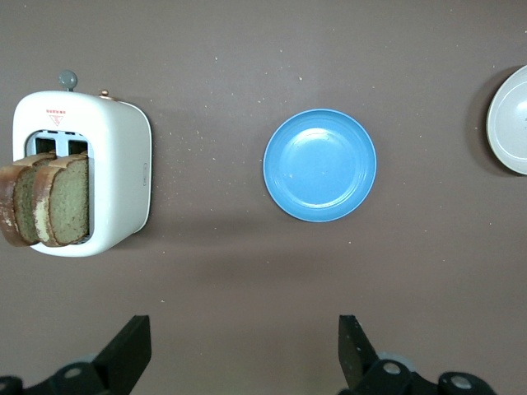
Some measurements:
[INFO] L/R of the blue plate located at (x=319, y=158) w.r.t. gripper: Right
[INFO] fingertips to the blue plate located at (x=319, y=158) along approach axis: 41.5 centimeters
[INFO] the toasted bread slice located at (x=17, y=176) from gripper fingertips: 33.3 centimeters
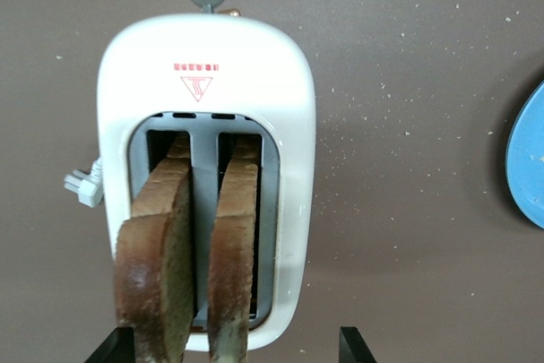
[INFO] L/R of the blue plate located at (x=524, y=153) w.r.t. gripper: Right
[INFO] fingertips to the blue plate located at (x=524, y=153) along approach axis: 18.9 centimeters
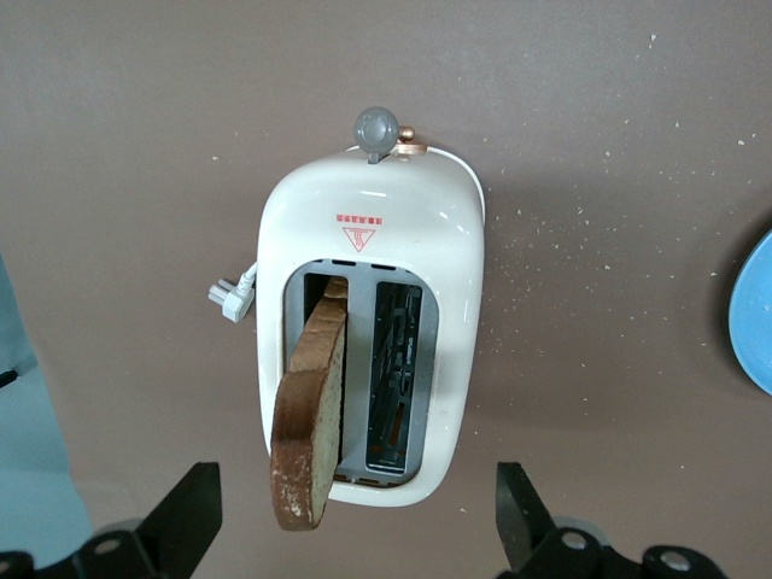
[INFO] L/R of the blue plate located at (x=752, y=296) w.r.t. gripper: Right
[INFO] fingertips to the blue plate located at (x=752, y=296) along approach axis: 21.0 centimeters
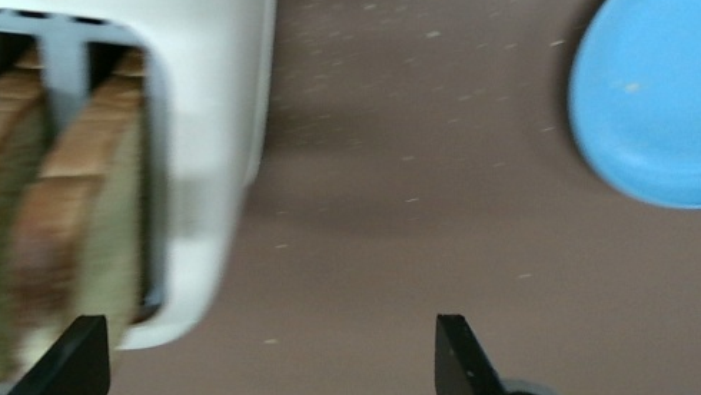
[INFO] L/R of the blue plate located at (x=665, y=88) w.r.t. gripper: Right
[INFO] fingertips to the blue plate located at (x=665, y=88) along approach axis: 21.4 centimeters
